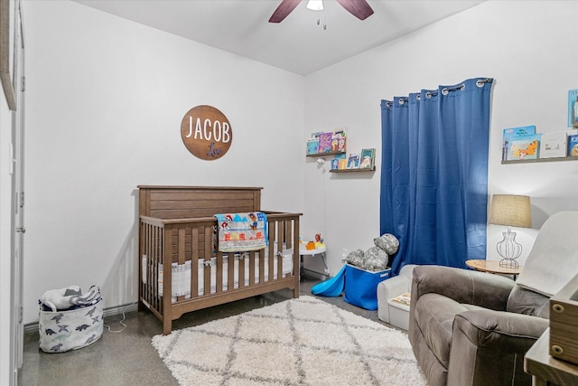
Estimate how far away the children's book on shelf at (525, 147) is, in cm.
225.2
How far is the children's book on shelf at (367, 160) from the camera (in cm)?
333.0
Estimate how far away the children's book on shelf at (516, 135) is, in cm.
233.4
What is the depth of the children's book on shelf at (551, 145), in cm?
212.1
